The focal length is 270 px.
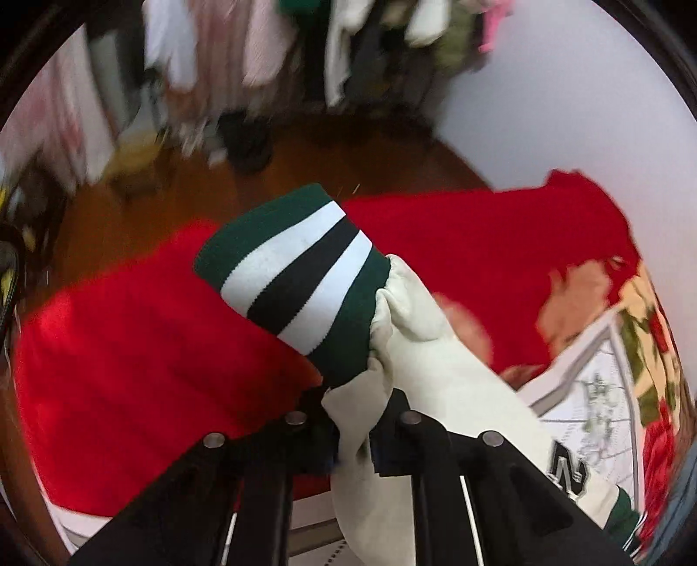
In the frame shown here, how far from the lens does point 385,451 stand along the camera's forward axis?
0.068 meters

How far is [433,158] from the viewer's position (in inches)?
48.96

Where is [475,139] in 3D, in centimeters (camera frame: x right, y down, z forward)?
(69.2, -85.1, 117.9)

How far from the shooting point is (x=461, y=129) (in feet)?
4.005

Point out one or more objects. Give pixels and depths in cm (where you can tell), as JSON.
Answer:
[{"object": "striped cuff", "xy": [296, 278], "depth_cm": 7.8}, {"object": "floral bedspread", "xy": [644, 331]}, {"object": "red blanket", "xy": [143, 348]}]

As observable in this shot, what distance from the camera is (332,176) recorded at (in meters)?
1.017

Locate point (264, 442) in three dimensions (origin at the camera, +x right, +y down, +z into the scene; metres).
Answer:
(-0.025, 0.044, 0.066)

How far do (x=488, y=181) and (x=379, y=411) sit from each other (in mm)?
1500

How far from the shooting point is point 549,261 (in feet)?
1.095

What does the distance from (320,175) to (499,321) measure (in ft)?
3.131

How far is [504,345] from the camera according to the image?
0.822ft

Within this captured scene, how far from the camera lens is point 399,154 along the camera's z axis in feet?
3.902

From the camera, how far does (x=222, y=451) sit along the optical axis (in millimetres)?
59

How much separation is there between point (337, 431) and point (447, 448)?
1.40 inches

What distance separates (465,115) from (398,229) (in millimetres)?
1377

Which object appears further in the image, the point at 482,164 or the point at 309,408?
the point at 482,164

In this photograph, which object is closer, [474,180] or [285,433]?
[285,433]
